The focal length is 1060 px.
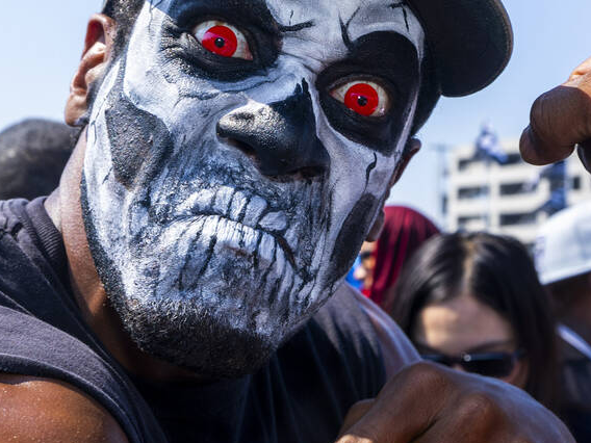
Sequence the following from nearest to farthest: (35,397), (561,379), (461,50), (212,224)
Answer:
1. (35,397)
2. (212,224)
3. (461,50)
4. (561,379)

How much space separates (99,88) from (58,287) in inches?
19.4

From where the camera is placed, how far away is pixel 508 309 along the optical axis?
161 inches

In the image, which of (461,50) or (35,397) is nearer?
(35,397)

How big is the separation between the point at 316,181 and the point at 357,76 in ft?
0.81

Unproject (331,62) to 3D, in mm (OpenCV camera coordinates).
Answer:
(71, -315, 2103)

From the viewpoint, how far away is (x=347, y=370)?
8.36 feet

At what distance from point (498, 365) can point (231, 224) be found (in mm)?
2294

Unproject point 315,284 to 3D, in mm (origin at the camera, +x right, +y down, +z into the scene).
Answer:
(40, 125, 2100)

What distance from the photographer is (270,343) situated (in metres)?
2.00

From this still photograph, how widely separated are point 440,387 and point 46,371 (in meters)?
0.66

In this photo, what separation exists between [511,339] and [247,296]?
2322 millimetres

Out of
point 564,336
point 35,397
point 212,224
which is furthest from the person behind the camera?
point 564,336

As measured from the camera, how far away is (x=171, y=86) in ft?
6.74

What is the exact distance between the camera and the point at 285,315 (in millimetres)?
2015

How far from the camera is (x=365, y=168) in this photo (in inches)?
86.7

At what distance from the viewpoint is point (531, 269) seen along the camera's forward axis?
4.23 m

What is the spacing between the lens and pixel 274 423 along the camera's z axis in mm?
2312

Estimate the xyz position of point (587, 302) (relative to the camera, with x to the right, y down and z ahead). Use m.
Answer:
(1.40, 0.39, 5.11)

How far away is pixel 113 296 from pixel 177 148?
305 mm

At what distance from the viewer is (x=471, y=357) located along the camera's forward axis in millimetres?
3970

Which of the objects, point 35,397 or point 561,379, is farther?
point 561,379

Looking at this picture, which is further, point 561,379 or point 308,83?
point 561,379
